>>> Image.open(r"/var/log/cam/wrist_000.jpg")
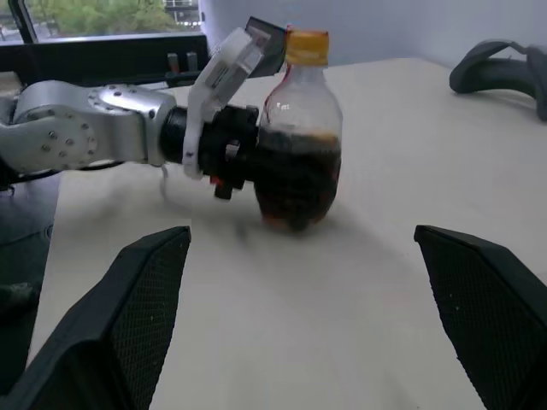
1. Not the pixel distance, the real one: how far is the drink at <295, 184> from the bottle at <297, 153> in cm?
2.4 cm
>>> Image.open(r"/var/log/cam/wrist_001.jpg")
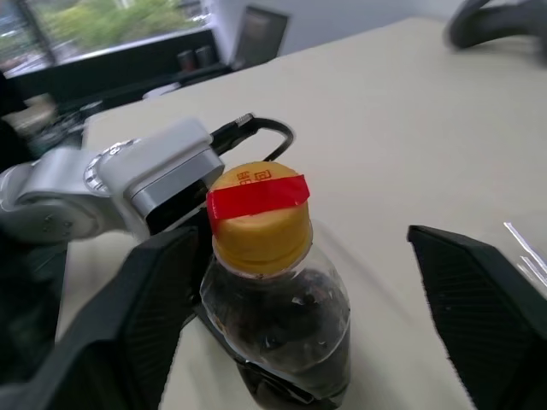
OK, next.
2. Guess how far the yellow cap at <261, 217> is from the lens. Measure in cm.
8.9 cm
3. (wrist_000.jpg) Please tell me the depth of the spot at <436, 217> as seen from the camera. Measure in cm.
31.8 cm
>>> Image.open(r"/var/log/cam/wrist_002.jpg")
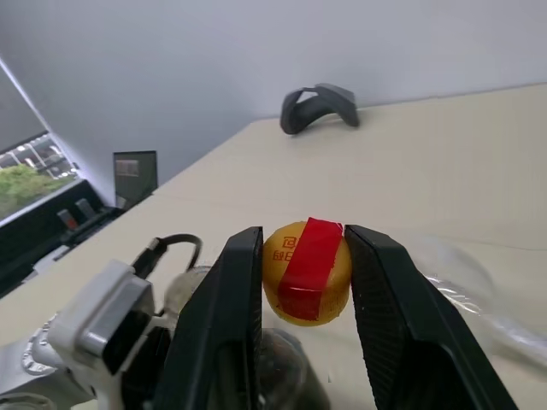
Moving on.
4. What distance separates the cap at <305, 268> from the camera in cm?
8.9 cm
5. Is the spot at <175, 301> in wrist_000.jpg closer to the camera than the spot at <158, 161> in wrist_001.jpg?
yep
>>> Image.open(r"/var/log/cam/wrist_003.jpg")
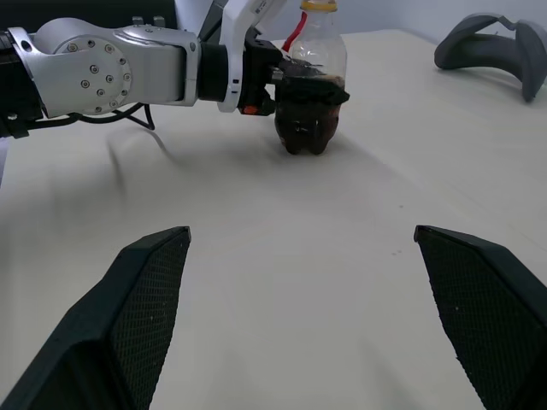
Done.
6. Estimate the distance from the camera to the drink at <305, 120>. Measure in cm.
33.1 cm
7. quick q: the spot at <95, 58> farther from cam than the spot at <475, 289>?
yep
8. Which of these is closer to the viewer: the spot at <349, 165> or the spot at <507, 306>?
the spot at <507, 306>
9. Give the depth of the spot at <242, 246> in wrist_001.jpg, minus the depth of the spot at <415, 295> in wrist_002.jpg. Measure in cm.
2.9 cm
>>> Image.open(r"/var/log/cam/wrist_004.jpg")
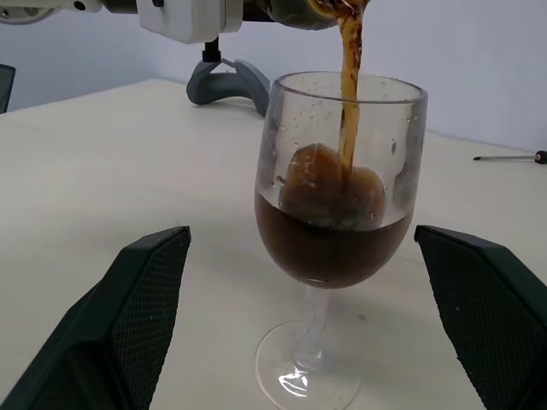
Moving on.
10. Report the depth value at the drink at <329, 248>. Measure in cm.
13.9 cm
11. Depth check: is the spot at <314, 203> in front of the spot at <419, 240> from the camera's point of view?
nope
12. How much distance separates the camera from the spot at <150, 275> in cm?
7.1 cm
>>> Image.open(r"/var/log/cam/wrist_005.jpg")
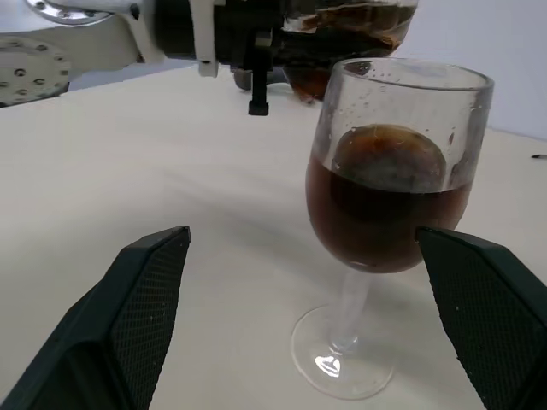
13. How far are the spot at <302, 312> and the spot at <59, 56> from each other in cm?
23.2 cm
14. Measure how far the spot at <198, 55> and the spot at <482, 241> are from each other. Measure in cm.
17.9 cm
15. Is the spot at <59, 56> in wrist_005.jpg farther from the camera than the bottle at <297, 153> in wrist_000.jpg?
nope
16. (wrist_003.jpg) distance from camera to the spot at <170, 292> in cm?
8.5 cm
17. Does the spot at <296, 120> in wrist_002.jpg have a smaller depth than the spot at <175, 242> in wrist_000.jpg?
nope
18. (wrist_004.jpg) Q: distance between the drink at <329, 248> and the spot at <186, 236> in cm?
6.3 cm
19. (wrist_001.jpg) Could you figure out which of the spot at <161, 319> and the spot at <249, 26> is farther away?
the spot at <249, 26>
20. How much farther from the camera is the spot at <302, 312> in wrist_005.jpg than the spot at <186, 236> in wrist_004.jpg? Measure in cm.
14.7 cm
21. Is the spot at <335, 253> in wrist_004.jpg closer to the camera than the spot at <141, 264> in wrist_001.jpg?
nope
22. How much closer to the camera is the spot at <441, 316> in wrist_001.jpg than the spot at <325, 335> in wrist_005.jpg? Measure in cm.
14.5 cm
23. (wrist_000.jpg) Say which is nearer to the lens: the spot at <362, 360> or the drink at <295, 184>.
the spot at <362, 360>
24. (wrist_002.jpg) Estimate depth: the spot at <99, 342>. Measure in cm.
15.6 cm
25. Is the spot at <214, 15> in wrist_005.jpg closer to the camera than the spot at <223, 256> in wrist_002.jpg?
nope
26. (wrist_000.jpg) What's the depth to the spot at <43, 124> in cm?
25.3 cm
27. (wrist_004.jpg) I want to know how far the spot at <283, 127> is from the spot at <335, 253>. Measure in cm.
5.6 cm
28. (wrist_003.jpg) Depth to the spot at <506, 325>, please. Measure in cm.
6.5 cm
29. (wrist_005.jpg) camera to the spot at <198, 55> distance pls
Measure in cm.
19.8 cm
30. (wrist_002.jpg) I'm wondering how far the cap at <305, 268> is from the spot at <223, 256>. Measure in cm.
2.4 cm
